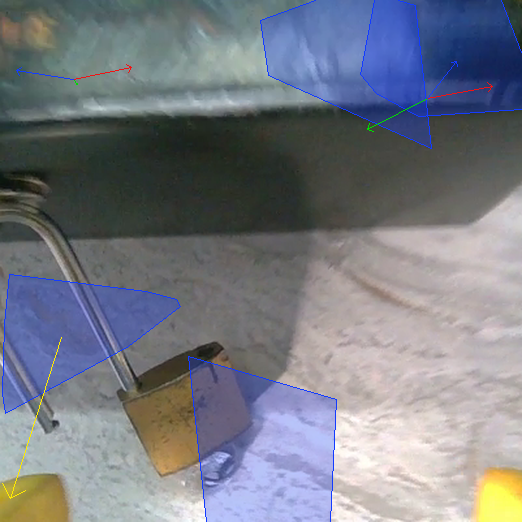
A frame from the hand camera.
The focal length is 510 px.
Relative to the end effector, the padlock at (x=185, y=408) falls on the left.
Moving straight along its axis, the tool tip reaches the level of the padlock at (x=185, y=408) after 37 millimeters.
